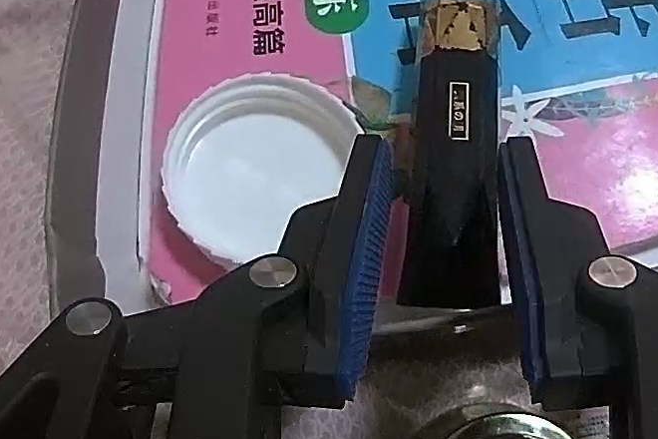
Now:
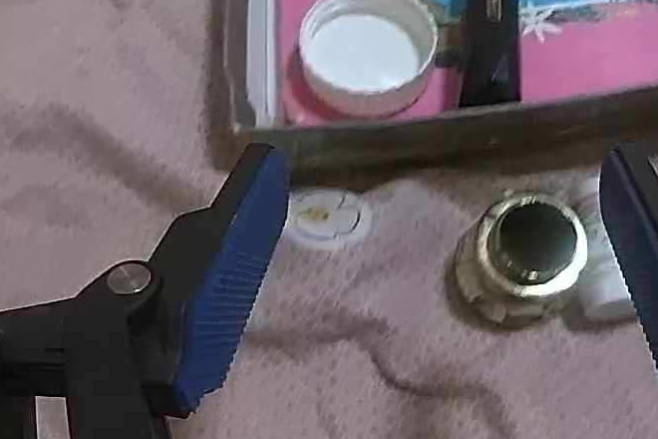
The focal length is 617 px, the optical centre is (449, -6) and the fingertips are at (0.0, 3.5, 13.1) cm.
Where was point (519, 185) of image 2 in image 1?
[493, 379]
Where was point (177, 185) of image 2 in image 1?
out of view
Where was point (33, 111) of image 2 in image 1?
out of view
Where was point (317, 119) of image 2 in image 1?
[189, 282]
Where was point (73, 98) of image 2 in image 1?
out of view
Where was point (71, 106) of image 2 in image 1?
out of view
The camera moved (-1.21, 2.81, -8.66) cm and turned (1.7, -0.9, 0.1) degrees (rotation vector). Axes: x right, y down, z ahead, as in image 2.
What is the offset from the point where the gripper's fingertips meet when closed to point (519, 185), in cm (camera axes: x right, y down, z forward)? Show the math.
Same point in image 1: (493, 379)
Lens distortion: too large to triangulate
Depth by eye ≈ 21.1 cm
Right of the camera ≈ 2.5 cm
Down from the camera ≈ 6.8 cm
From the fingertips = (right, down, depth) − fingertips = (2.5, 6.8, 21.1) − (0.0, 3.5, 13.1) = (2.5, 3.3, 8.0) cm
If I closed now, would that point be between the fingertips? no
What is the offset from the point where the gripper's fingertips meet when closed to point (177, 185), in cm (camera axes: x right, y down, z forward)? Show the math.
Same point in image 1: out of view, so can't triangulate
Depth by eye ≈ 18.8 cm
Right of the camera ≈ -9.2 cm
Down from the camera ≈ 6.5 cm
From the fingertips = (right, down, depth) − fingertips = (-9.2, 6.5, 18.8) − (0.0, 3.5, 13.1) = (-9.2, 3.0, 5.7) cm
If I closed now, would that point be between the fingertips? no
